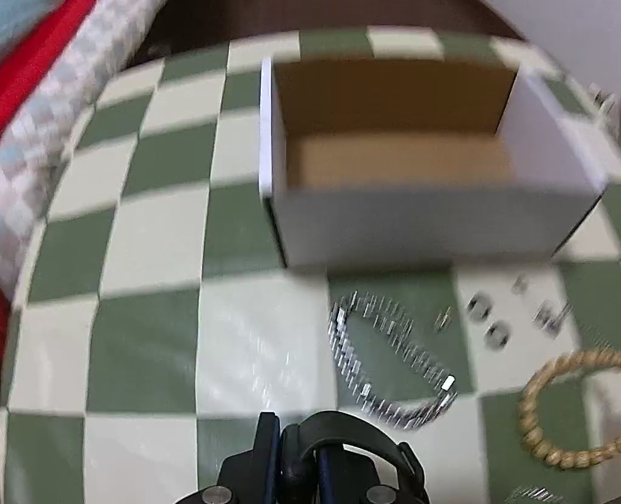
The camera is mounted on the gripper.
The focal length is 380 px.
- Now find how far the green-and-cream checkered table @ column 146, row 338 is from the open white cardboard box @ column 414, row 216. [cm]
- 16.5 centimetres
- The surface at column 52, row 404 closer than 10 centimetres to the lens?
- nope
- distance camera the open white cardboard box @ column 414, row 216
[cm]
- 18.4 centimetres
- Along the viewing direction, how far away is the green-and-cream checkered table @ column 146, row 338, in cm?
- 20.2 centimetres
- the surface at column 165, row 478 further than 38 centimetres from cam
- nope
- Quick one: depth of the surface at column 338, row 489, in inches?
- 2.9 inches
